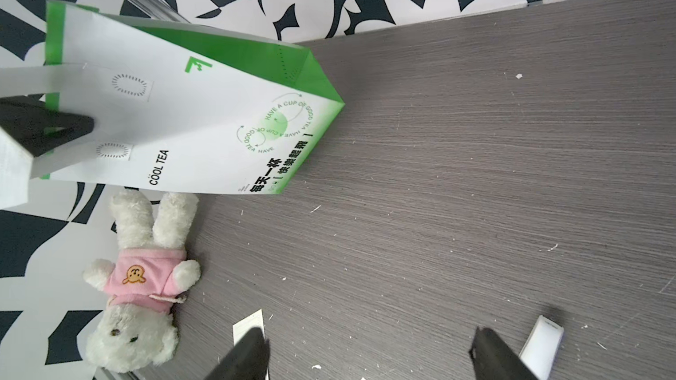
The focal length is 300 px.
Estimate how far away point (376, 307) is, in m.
0.399
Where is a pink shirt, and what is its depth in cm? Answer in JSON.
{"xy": [141, 277], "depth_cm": 55.6}
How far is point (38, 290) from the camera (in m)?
0.580
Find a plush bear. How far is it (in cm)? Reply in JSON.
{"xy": [132, 340], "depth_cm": 52.8}
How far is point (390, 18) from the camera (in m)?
0.549
